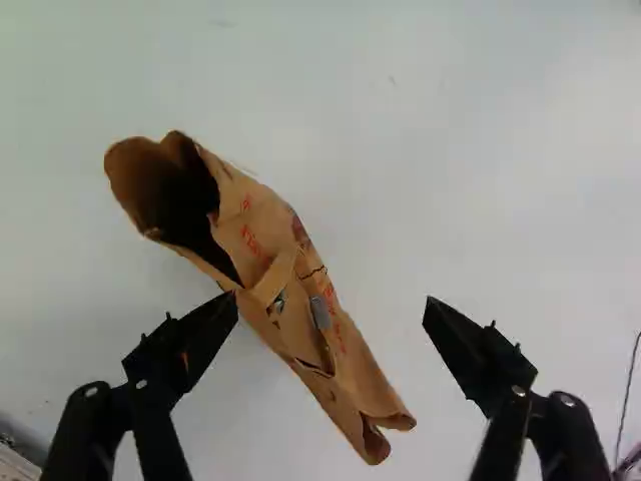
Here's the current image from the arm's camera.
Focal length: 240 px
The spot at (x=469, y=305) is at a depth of 28.4 in.
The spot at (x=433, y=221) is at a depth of 25.1 in.
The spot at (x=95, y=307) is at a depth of 16.4 in.
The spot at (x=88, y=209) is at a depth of 15.7 in.
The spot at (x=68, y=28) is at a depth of 14.0 in.
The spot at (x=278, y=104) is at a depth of 18.8 in.
